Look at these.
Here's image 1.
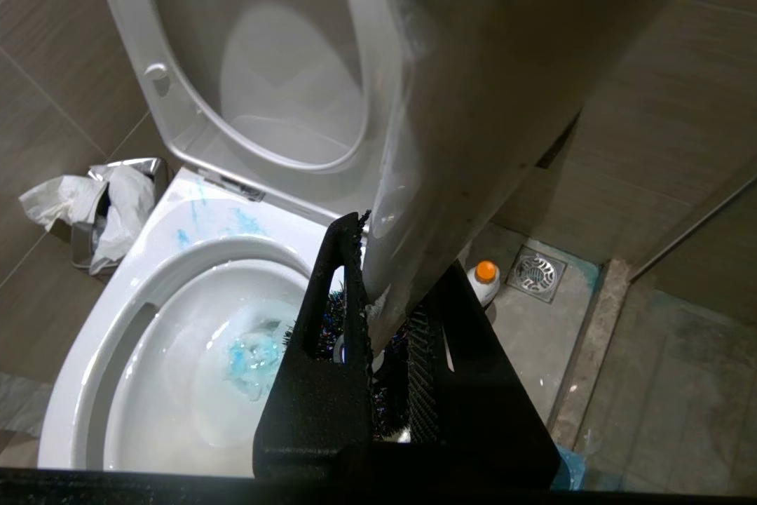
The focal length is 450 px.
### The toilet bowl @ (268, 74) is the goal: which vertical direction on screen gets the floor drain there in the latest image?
up

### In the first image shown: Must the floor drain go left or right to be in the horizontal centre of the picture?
left

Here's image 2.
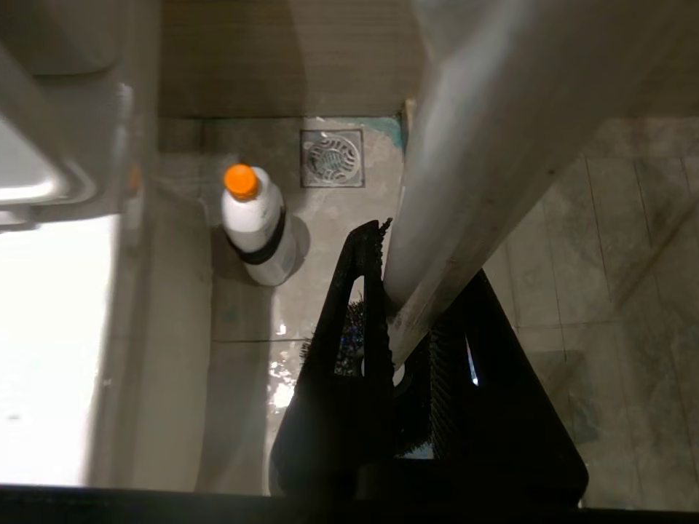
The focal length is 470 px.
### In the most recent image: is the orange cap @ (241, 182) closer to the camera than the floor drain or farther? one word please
closer

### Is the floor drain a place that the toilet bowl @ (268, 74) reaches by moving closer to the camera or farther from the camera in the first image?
farther

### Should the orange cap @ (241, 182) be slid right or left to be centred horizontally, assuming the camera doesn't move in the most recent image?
right

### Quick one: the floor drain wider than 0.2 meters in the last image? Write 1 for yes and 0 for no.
0

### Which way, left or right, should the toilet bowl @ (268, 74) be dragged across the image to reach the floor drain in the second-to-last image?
right

